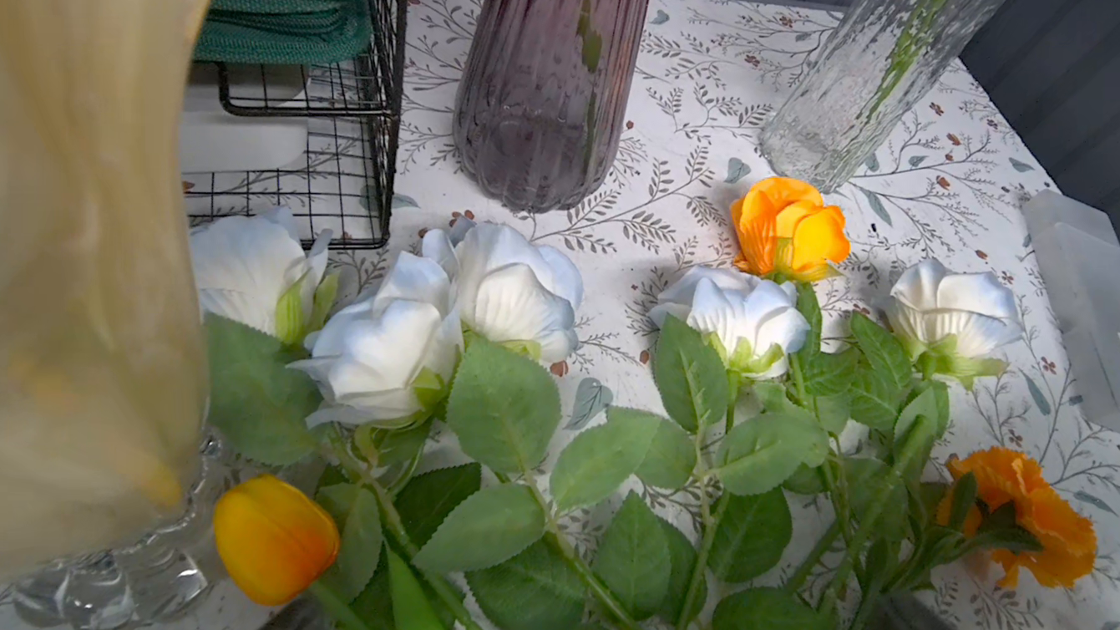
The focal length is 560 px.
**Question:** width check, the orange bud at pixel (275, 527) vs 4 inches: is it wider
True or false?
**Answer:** false

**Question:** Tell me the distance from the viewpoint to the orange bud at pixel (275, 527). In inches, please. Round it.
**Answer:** 8

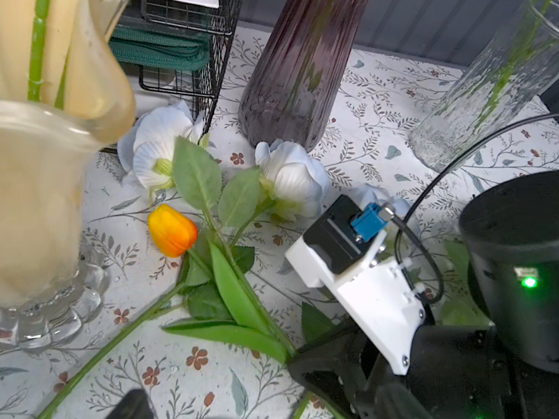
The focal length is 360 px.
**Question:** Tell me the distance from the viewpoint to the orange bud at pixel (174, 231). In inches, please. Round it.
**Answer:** 12

